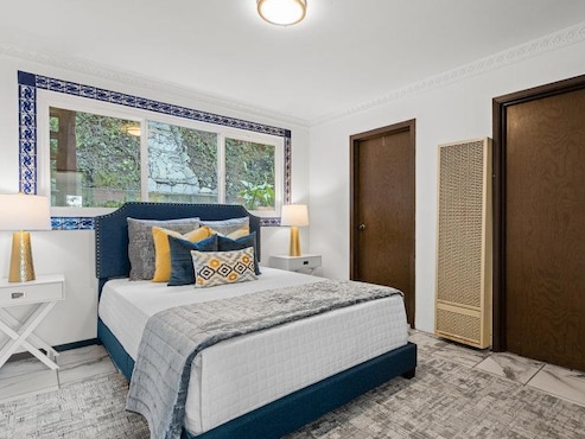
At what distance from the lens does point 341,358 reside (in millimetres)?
1932

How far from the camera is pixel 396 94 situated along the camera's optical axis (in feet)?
12.0

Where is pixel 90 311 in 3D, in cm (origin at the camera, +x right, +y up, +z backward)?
(-181, -83, -315)

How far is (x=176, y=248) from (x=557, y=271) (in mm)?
3023

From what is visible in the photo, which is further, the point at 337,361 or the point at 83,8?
the point at 83,8

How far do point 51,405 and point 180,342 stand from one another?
4.30 ft

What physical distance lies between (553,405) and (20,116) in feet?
14.4

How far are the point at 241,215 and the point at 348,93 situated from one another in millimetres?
1843

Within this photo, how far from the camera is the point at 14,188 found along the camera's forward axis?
9.42 ft

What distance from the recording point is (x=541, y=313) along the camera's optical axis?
2.59 metres

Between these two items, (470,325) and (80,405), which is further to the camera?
(470,325)

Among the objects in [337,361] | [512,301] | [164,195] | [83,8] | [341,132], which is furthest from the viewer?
[341,132]

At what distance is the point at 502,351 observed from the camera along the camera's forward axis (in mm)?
2787

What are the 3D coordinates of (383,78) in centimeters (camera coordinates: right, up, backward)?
(91, 139, -334)

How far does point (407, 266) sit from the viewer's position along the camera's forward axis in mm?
3657

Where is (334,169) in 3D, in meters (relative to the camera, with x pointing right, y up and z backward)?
(0.56, 0.67, -4.50)

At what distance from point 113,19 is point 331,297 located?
2.40 meters

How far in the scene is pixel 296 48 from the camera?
109 inches

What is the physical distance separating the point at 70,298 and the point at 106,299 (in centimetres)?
43

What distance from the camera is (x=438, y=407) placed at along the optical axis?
1.96 meters

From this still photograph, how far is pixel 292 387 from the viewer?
170cm

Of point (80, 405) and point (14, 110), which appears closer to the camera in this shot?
point (80, 405)

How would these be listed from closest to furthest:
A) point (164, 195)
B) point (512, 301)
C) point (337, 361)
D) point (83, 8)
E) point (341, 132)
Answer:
point (337, 361)
point (83, 8)
point (512, 301)
point (164, 195)
point (341, 132)
